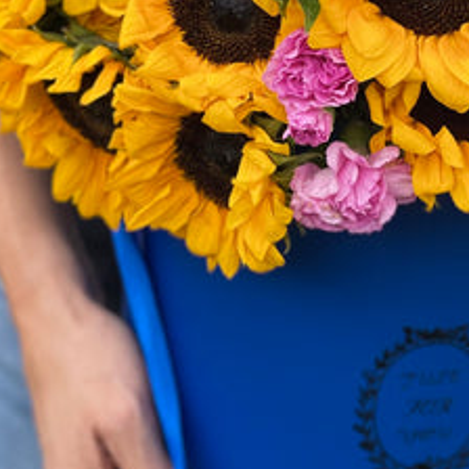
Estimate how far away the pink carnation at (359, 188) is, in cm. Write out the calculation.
Endpoints: (290, 188), (413, 188)
Physical size ≈ 6.0 cm
Size in the image = 413 - 290 = 123 px
Focal length ≈ 1410 px
Depth = focal length · physical size / size in the image = 1410 · 6.0 / 123 = 68.8 cm
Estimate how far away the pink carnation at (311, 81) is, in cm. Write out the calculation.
Endpoints: (338, 50), (284, 137)
Physical size ≈ 4.9 cm
Size in the image = √((338 - 284)² + (137 - 50)²) = 102 px
Depth = focal length · physical size / size in the image = 1410 · 4.9 / 102 = 67.7 cm
